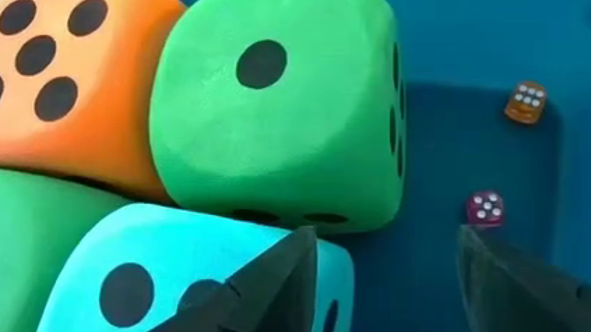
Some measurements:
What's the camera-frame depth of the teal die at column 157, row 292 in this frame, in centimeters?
Approximately 13.1cm.
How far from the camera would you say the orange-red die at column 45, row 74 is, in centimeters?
Approximately 16.9cm.
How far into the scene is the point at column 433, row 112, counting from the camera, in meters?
Approximately 0.208m.
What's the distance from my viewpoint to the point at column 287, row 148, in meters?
Approximately 0.134m.
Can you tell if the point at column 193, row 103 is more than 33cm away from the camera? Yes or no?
No.
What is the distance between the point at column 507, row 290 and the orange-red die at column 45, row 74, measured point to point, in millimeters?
Approximately 165mm.
